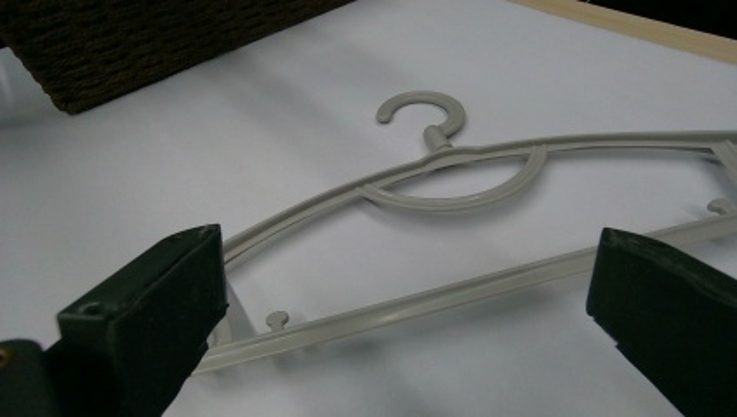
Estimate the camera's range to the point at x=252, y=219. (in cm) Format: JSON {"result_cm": 23.6}
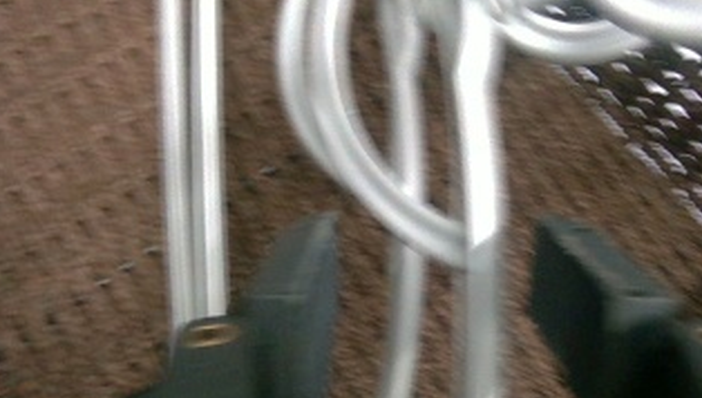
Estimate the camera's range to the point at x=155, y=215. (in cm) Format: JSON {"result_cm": 19.2}
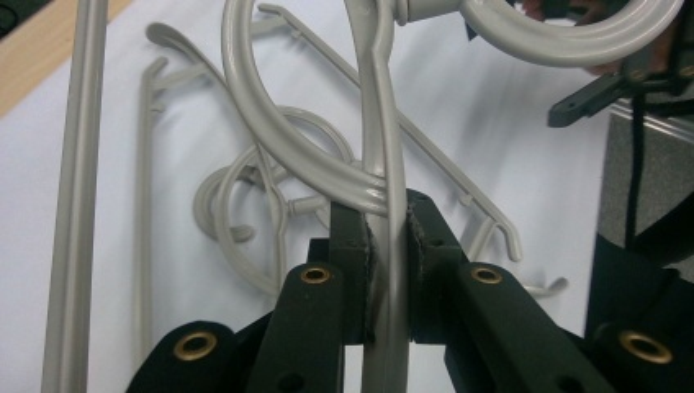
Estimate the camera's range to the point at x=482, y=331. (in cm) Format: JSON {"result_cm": 5.8}
